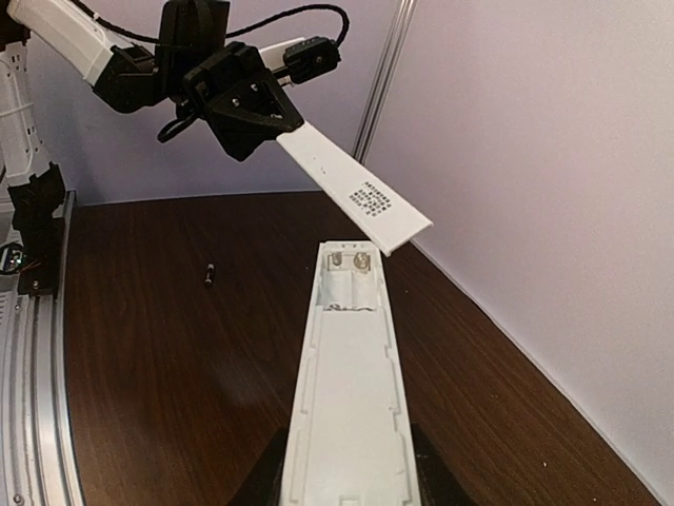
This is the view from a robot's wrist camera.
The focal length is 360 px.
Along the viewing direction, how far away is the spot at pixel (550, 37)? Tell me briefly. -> Somewhere near 49.6 centimeters.
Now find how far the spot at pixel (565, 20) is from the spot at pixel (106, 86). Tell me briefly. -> That's roughly 71.6 centimeters.
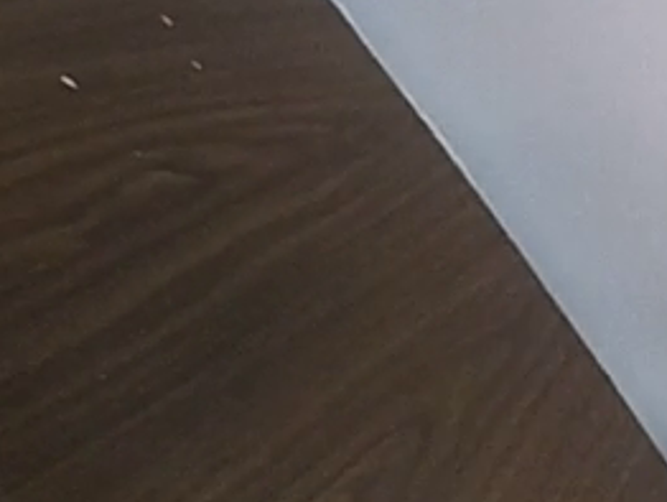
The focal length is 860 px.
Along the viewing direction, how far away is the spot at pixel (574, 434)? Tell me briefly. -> Somewhere near 59.0 centimeters.
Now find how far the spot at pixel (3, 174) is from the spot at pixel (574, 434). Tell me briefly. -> That's roughly 42.4 centimeters.
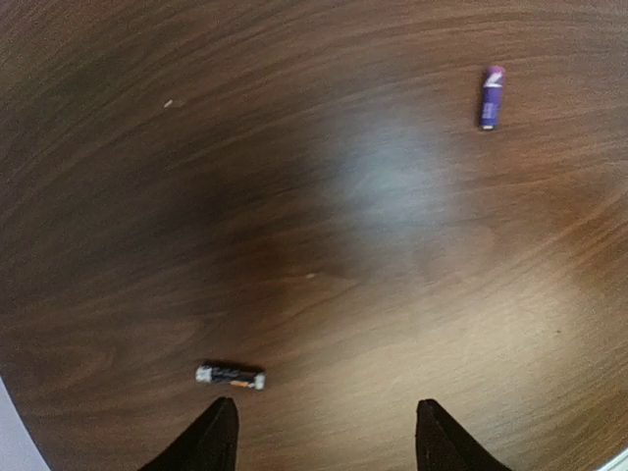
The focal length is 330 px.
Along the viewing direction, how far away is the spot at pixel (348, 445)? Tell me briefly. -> Somewhere near 19.3 centimeters.
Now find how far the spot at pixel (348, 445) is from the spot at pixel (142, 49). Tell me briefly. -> That's roughly 30.5 centimeters.
